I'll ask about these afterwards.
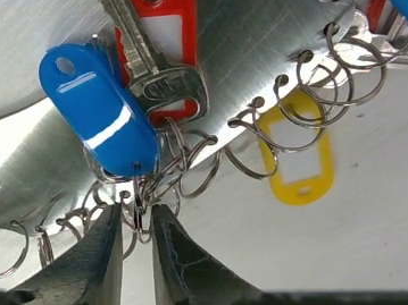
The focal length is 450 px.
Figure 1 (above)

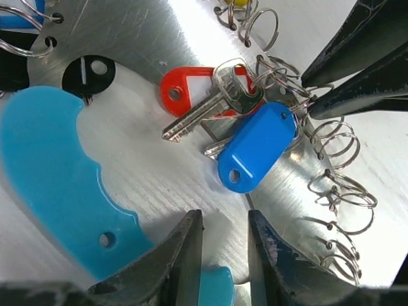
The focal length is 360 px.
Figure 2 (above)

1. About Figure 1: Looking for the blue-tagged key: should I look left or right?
Left
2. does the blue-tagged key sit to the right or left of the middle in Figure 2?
Right
